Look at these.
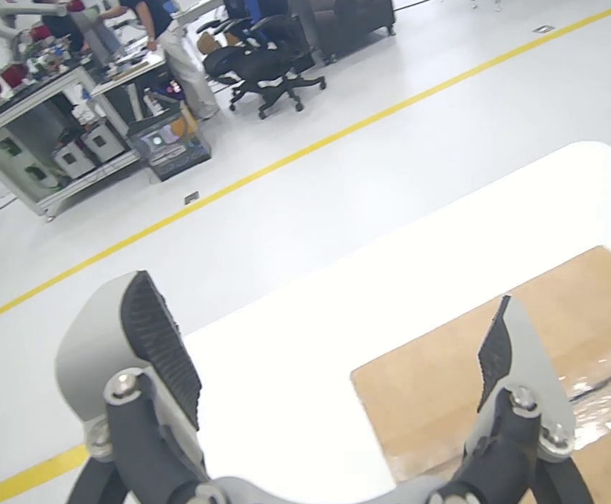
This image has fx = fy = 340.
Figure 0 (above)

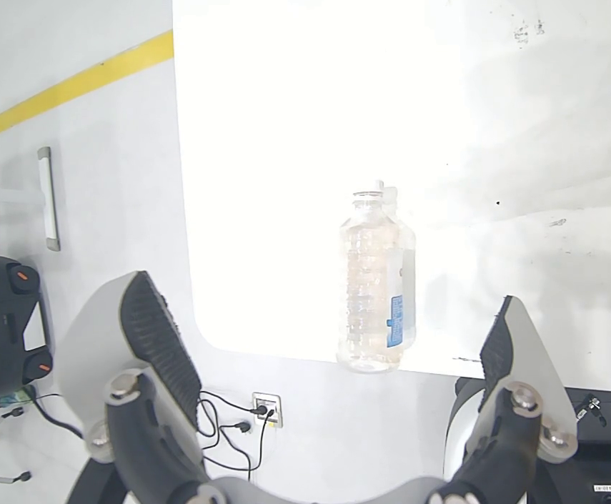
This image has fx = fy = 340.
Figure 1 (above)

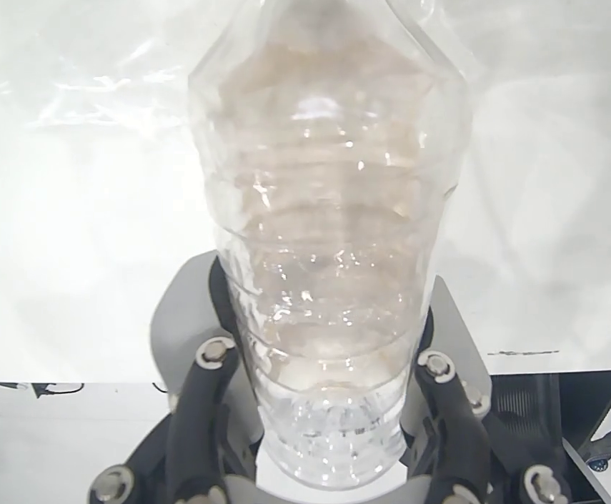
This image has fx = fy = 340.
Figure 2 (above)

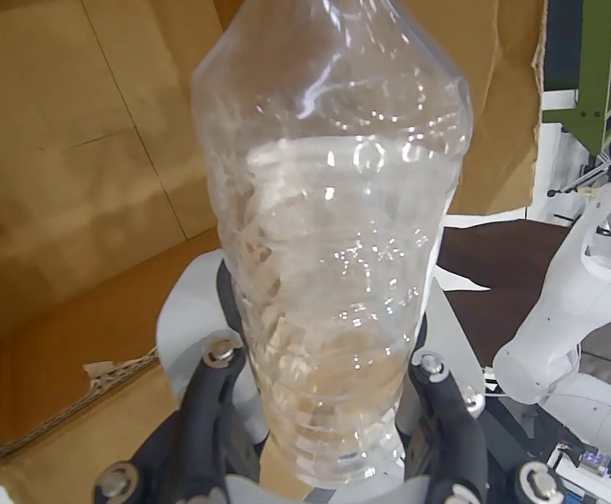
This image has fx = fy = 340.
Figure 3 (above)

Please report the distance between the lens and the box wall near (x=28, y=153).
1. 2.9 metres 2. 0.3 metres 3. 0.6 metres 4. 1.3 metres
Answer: 2. 0.3 metres
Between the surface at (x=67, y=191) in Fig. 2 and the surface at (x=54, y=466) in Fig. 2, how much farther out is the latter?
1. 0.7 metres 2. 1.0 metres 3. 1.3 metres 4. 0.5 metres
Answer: 3. 1.3 metres
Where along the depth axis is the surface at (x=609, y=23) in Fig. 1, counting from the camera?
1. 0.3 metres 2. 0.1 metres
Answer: 1. 0.3 metres
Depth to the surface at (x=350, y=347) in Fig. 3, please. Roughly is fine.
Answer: 0.1 metres
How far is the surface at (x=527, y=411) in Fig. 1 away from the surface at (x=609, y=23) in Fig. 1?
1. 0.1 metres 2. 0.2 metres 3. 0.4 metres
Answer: 3. 0.4 metres
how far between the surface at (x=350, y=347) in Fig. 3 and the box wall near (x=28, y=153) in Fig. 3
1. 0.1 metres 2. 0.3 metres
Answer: 2. 0.3 metres
